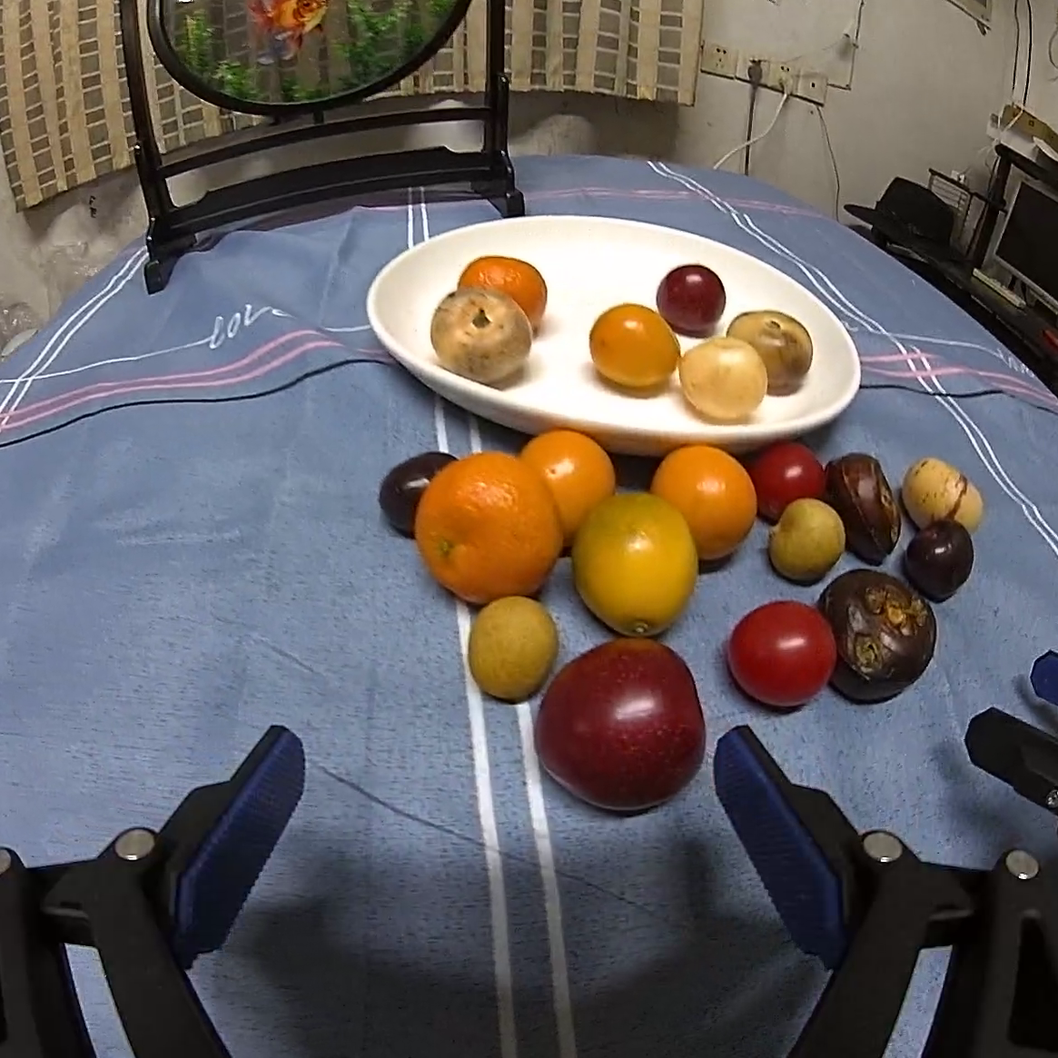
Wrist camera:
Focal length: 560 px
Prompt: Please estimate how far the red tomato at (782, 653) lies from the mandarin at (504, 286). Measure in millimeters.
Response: 203 millimeters.

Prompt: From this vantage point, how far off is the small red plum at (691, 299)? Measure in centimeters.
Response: 25.6 centimeters.

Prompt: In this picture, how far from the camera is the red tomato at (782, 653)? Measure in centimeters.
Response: 13.7 centimeters.

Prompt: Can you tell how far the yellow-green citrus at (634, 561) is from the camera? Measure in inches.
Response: 5.8 inches.

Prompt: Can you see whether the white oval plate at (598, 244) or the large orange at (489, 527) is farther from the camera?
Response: The white oval plate.

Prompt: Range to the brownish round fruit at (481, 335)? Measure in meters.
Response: 0.220 meters.

